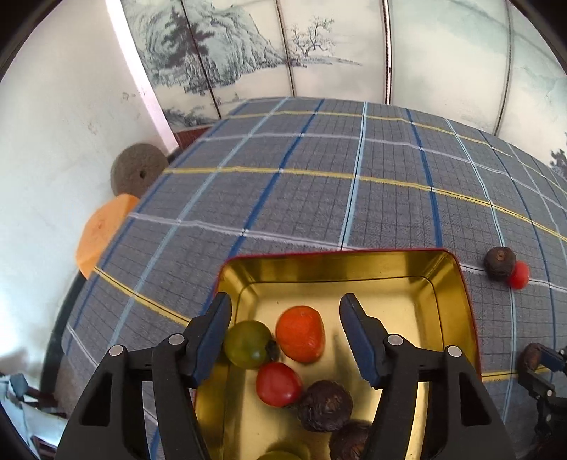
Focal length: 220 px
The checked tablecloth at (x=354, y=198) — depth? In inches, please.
Roughly 9.3 inches from the viewpoint.
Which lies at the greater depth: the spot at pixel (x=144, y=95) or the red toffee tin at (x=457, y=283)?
It would be the spot at pixel (x=144, y=95).
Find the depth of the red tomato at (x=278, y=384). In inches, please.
Close to 4.5 inches.
